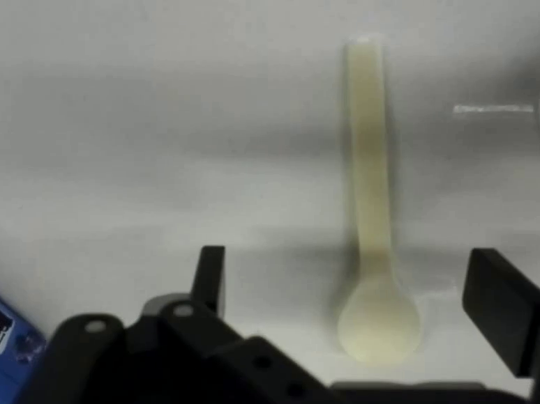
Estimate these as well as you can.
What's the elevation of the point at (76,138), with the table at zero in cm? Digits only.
0.0
